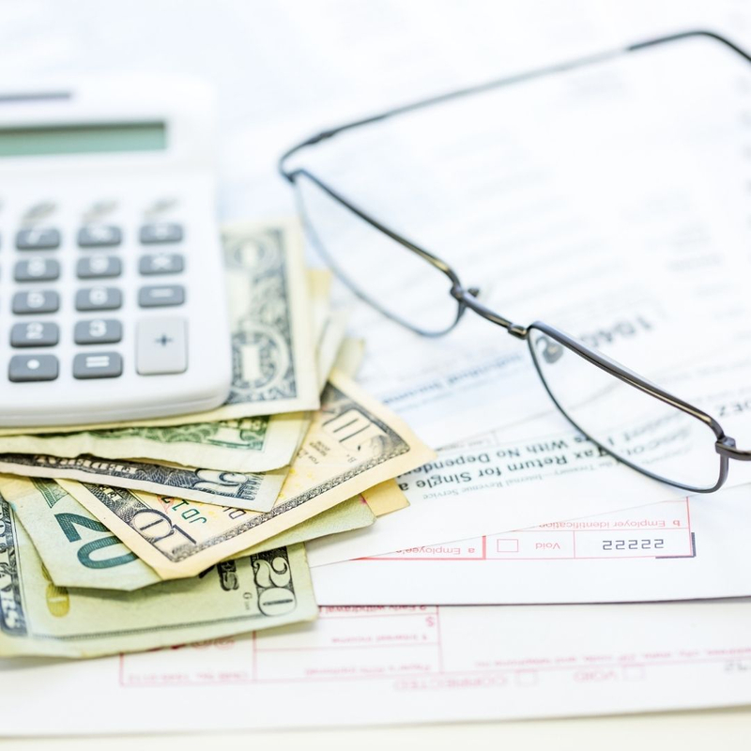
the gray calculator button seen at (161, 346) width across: 0.5 in
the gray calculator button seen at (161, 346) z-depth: 12.7 in
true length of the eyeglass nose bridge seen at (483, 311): 0.8 in
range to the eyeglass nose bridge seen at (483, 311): 13.1 in
